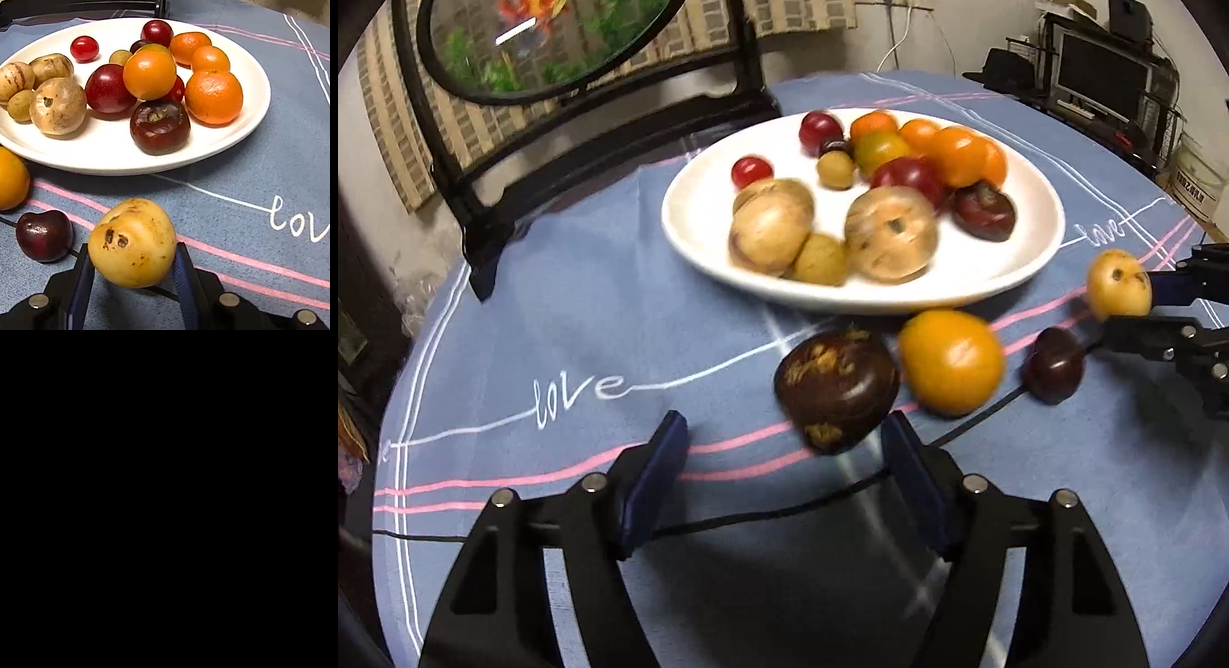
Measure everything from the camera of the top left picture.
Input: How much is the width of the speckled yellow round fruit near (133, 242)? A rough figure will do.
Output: Approx. 4 centimetres.
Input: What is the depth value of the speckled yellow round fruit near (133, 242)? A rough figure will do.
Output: Approx. 10 centimetres.
